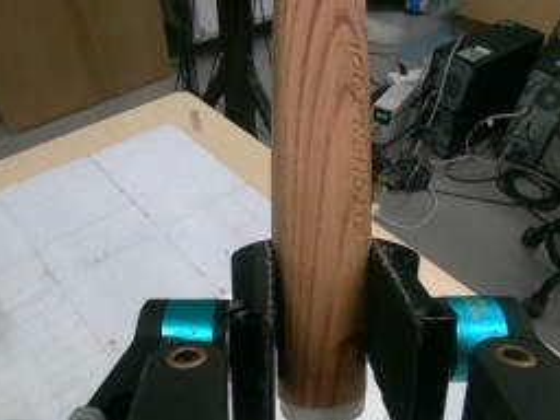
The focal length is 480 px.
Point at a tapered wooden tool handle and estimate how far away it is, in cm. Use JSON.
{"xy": [320, 125], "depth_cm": 9.3}
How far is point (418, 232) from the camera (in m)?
1.48
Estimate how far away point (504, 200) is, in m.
1.58
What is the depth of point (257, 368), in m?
0.08
